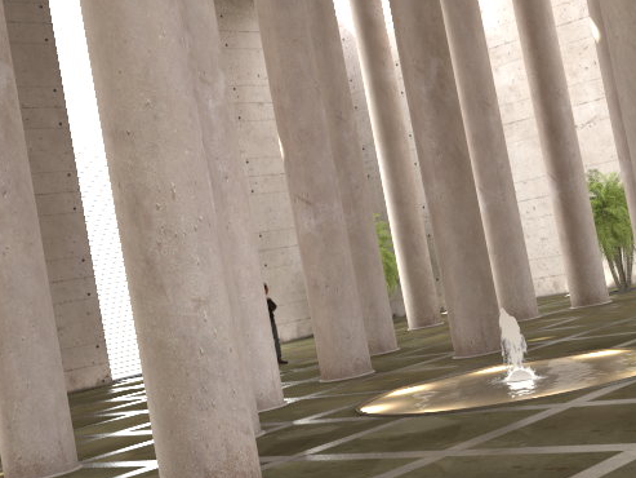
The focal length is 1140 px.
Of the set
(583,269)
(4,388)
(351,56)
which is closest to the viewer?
(4,388)

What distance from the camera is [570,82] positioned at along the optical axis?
2909cm

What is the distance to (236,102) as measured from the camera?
106ft

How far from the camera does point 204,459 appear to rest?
8925 mm

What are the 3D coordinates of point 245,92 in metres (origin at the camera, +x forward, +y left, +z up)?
(32.64, 2.06, 4.19)

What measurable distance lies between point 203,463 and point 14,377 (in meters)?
4.35

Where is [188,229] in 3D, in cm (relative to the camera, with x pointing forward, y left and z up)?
(904, 101, 8)

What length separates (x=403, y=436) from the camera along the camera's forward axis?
1071 centimetres

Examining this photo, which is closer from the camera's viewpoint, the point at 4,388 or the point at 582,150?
the point at 4,388

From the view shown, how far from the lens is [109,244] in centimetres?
2901

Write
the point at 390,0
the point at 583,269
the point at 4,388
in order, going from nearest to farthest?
the point at 4,388, the point at 390,0, the point at 583,269

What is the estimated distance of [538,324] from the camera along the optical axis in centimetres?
2117

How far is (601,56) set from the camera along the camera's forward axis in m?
20.8

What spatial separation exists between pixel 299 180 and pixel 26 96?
1224cm

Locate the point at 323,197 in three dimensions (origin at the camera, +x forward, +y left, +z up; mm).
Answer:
(17676, -84, 652)

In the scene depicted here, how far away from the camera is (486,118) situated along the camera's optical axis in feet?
75.8

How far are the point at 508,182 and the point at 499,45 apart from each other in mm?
8445

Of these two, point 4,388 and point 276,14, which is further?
point 276,14

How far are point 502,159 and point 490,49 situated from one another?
8394 mm

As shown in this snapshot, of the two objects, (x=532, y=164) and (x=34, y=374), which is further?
(x=532, y=164)

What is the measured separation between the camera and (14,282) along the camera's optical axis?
12616mm

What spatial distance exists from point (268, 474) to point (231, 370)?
133 centimetres

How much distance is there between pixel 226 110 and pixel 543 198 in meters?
16.3
